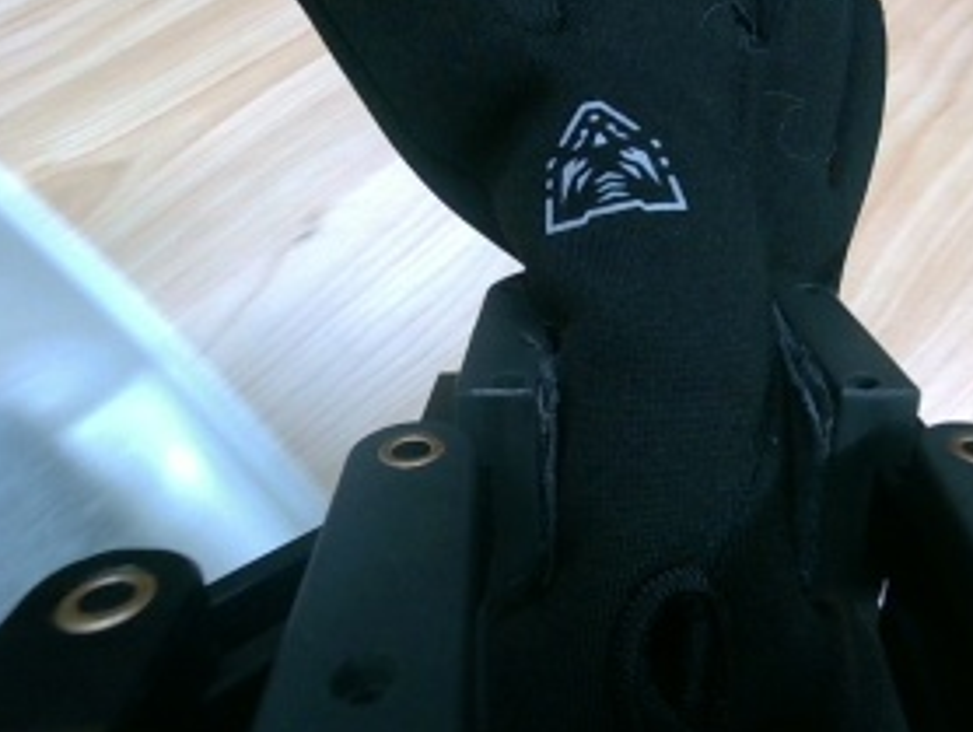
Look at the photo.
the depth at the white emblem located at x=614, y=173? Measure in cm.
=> 10.0 centimeters
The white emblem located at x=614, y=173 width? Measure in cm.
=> 1.6 centimeters
